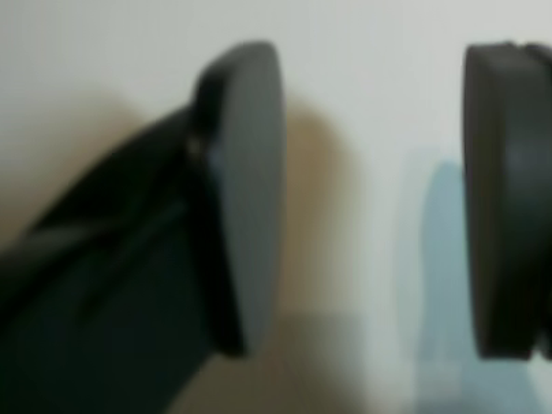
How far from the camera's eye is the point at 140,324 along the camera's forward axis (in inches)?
3.46

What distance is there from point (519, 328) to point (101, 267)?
2.00 inches

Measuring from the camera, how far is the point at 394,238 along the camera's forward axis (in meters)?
0.173

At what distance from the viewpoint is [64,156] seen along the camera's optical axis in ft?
0.721

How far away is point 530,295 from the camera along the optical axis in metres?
0.089

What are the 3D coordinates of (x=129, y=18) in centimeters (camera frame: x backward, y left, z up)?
(-20.9, 4.0, 5.2)

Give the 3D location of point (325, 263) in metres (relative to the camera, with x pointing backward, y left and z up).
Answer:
(-0.181, -0.013, -0.013)

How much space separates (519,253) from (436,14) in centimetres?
9.4

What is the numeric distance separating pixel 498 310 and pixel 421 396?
0.084 meters

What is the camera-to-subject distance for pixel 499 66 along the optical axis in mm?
93

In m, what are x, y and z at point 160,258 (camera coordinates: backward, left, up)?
(-0.089, 0.013, -0.006)

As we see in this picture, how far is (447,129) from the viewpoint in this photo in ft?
0.543

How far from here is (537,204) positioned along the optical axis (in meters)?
0.085

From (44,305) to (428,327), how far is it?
0.371 feet

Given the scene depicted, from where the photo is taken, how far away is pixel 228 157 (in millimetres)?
95

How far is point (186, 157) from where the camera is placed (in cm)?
9.3
